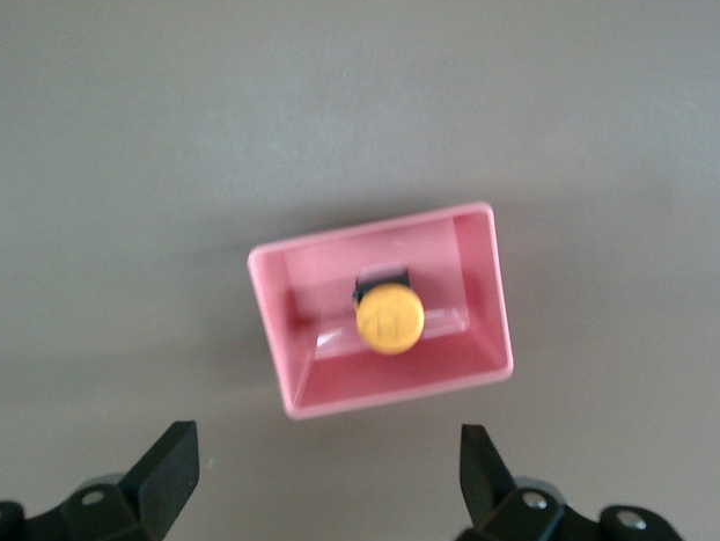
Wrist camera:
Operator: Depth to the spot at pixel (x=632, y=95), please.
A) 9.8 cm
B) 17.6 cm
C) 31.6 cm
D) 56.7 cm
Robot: C)
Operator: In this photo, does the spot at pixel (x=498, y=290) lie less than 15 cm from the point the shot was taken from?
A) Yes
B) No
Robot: B)
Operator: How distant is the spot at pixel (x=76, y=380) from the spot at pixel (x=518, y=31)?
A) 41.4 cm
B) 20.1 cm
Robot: A)
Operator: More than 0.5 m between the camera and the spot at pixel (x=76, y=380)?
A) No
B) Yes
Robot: A)
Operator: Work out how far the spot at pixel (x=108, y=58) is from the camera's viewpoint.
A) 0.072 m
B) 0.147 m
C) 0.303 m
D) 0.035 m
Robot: C)
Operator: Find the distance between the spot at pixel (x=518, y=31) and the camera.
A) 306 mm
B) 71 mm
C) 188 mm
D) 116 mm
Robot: A)
